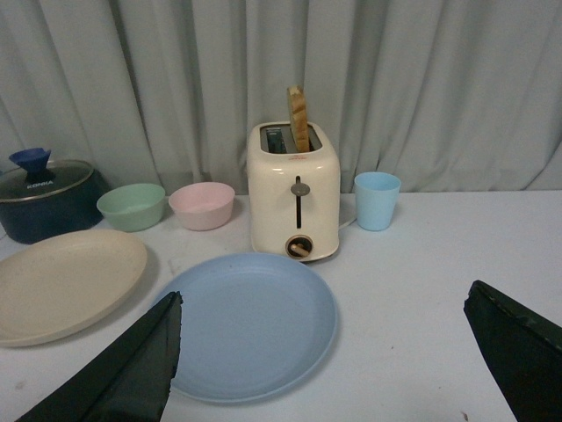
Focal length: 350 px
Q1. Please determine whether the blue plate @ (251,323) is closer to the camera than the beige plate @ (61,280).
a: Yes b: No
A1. a

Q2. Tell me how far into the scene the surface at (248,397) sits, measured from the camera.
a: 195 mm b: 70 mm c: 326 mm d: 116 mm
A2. c

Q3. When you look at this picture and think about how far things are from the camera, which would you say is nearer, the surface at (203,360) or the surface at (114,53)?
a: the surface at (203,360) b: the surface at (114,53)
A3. a

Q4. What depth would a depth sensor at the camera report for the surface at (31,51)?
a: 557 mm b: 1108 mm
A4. a

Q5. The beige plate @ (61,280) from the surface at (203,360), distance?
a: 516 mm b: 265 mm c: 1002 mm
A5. b

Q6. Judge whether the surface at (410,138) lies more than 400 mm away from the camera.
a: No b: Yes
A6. b

